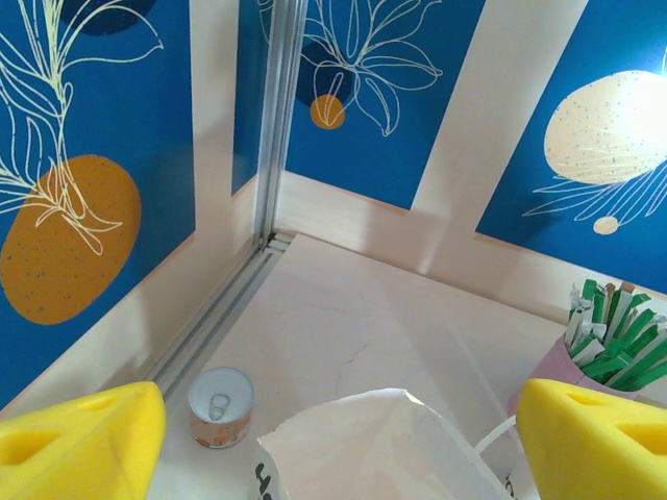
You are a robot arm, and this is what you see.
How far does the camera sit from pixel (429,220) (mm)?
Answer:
Approximately 759 millimeters.
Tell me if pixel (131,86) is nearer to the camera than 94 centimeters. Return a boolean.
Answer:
True
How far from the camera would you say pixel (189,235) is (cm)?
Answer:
Approximately 58.0 centimeters.
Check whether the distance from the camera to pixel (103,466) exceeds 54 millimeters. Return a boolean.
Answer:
True
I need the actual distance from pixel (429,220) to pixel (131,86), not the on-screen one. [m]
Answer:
Approximately 0.537 meters.
